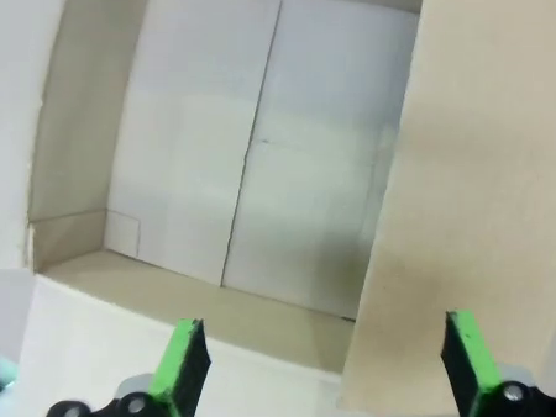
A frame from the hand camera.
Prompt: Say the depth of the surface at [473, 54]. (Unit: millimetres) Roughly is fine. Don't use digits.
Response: one hundred ninety-two millimetres

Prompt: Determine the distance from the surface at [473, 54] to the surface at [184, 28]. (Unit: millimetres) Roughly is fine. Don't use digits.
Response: two hundred eighty-two millimetres

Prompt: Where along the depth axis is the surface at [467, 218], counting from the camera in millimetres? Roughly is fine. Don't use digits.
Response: two hundred two millimetres

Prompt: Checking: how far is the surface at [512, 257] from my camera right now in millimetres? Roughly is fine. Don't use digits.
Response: two hundred one millimetres

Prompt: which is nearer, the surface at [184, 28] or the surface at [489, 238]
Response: the surface at [489, 238]

